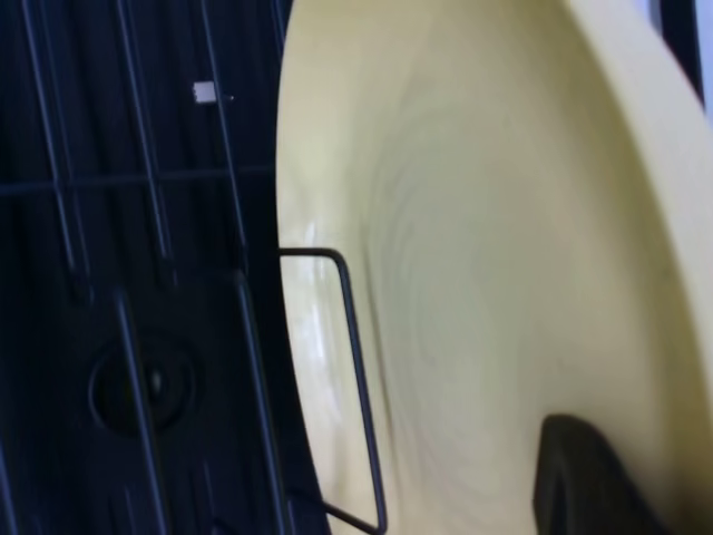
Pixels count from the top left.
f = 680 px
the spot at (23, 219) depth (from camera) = 23.5 cm
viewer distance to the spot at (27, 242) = 23.6 cm
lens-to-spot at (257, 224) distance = 28.0 cm
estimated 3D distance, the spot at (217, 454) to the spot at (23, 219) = 11.4 cm
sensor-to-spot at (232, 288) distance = 27.4 cm
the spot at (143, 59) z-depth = 25.6 cm
